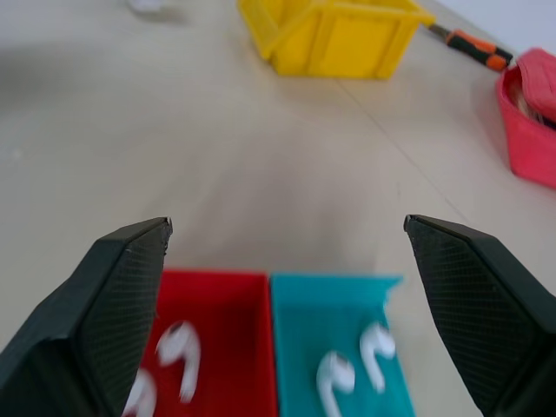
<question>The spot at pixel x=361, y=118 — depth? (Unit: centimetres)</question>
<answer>37.5 cm</answer>
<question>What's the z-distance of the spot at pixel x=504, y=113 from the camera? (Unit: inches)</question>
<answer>15.4 in</answer>
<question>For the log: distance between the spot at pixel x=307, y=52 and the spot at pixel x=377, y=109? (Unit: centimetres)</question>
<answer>10.4 cm</answer>
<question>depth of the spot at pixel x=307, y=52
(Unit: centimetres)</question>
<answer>35.6 cm</answer>
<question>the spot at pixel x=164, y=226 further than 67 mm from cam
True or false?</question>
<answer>true</answer>
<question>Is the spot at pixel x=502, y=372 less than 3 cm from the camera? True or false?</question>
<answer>false</answer>
